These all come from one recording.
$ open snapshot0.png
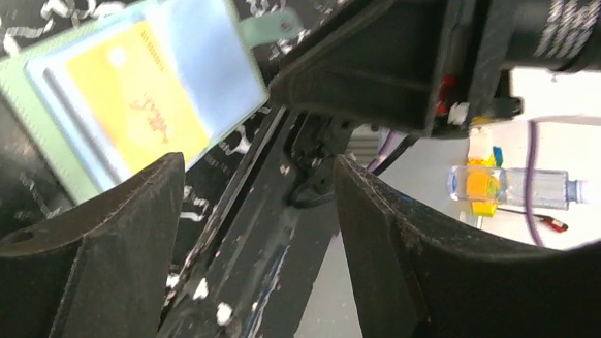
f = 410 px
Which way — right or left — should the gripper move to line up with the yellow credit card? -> left
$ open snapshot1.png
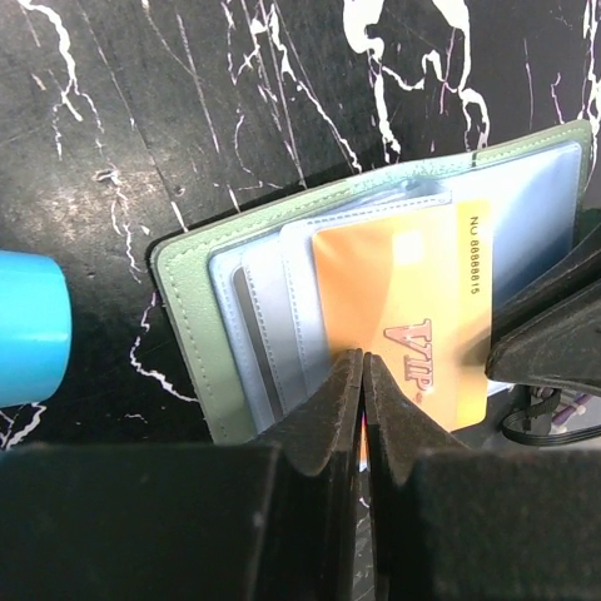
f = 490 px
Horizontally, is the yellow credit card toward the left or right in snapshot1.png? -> right
